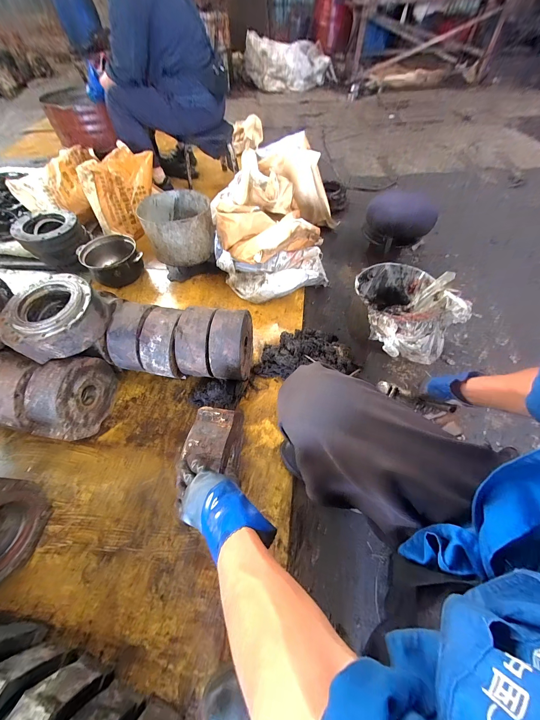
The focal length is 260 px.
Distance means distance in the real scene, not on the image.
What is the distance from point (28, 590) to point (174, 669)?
38.4cm

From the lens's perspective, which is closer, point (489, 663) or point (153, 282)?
point (489, 663)

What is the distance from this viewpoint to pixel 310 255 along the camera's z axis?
3.720ft

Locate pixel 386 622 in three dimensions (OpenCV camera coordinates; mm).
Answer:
(171, 384, 377)

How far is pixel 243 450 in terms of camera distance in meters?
0.785

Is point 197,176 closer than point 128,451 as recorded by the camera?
No

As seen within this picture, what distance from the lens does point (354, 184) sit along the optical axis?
179.8cm

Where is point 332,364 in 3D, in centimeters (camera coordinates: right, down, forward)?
(21.0, 1.4, 87.6)

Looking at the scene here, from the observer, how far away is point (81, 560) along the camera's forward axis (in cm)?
62.8

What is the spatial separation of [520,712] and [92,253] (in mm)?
1509

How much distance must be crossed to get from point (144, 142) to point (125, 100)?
20.1cm

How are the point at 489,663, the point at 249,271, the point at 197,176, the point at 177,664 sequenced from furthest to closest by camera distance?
the point at 197,176 > the point at 249,271 > the point at 177,664 > the point at 489,663

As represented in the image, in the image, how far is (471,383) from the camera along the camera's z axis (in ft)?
1.847

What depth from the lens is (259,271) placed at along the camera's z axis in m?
1.062

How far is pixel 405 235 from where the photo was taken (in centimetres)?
116.1

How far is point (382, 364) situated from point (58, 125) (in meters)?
2.076

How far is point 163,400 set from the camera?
862 millimetres

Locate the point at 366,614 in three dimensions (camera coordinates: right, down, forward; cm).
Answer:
(21.1, 55.6, 56.3)

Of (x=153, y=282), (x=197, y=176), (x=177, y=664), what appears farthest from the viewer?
(x=197, y=176)

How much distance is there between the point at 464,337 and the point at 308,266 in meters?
0.682

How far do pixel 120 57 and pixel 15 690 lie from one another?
6.744ft

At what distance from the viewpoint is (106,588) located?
59.7 centimetres
